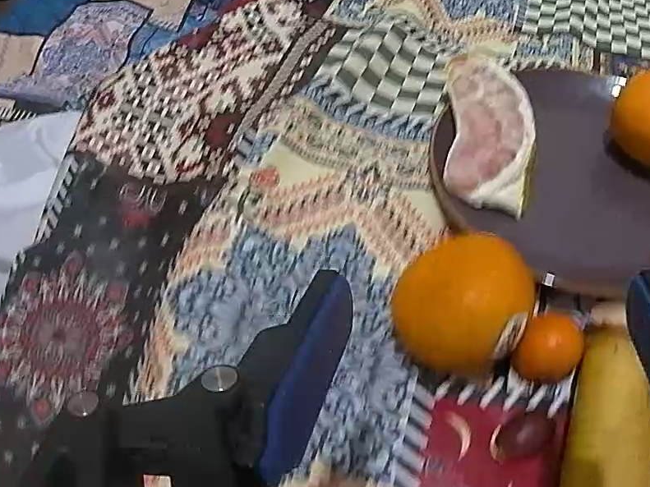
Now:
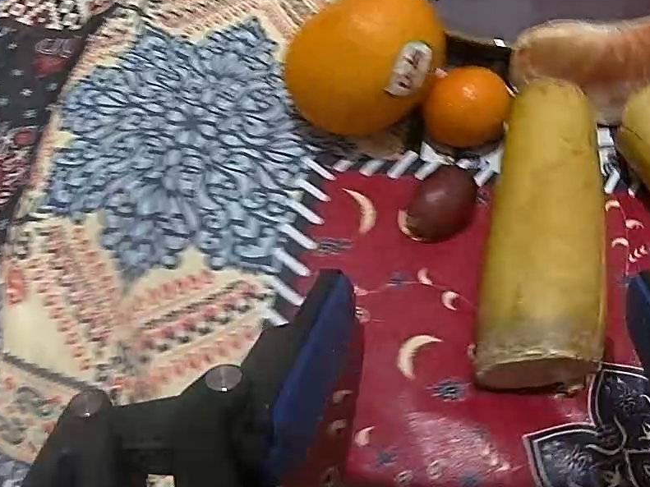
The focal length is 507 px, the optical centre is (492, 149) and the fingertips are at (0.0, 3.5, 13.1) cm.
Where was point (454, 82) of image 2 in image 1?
[542, 330]
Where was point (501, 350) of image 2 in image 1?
out of view
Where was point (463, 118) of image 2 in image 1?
[547, 366]
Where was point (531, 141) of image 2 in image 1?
[603, 404]
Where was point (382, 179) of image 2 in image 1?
[475, 408]
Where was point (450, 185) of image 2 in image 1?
[536, 427]
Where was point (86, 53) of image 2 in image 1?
[189, 247]
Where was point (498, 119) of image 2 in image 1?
[574, 365]
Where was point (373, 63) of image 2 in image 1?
[481, 337]
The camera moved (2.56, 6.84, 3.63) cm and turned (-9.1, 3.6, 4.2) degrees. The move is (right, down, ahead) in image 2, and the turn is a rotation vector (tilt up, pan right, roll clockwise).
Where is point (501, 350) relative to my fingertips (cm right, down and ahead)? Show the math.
Match in image 1: out of view, so can't triangulate
Depth by eye ~ 11.5 cm
Right of the camera ~ 0.2 cm
Down from the camera ~ 4.8 cm
From the fingertips = (right, down, depth) - fingertips = (0.2, 4.8, 11.5) - (0.0, 3.5, 13.1) = (0.2, 1.3, -1.6) cm
Would the fingertips close on that exact spot? yes
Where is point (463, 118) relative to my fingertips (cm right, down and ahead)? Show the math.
Match in image 1: (547, 366)
Lens distortion: too large to triangulate
Depth by eye ~ 17.8 cm
Right of the camera = (x - centre x) * depth / focal length = (463 - 492) * 17.8 / 507 = -1.0 cm
Down from the camera = (y - centre y) * depth / focal length = (118 - 149) * 17.8 / 507 = -1.1 cm
From the fingertips = (right, down, depth) - fingertips = (-1.0, -1.1, 17.8) - (0.0, 3.5, 13.1) = (-1.0, -4.6, 4.7) cm
Would the fingertips close on that exact spot? no
